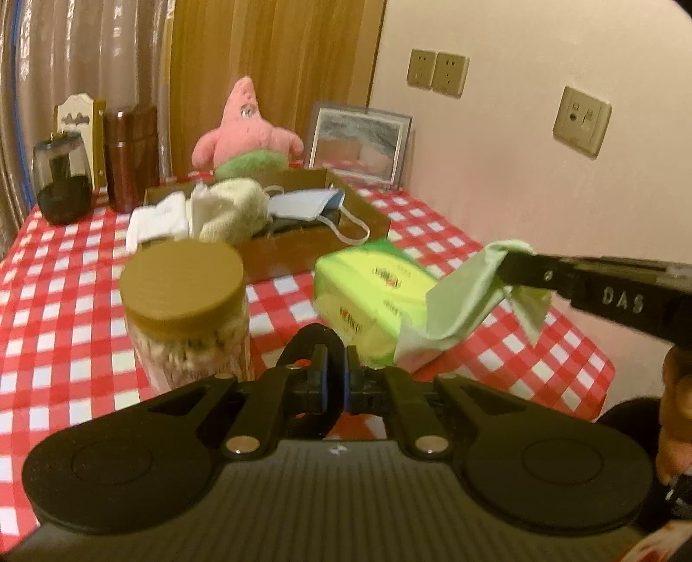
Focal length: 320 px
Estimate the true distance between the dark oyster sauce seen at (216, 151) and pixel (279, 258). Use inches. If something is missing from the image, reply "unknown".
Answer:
unknown
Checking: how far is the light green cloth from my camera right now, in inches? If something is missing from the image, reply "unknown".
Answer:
6.7in.
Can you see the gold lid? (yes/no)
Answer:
Yes.
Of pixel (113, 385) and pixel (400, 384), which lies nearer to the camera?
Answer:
Pixel (400, 384).
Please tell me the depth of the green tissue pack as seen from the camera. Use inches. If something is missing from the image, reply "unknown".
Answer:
11.7in.
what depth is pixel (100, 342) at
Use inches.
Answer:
11.2in.
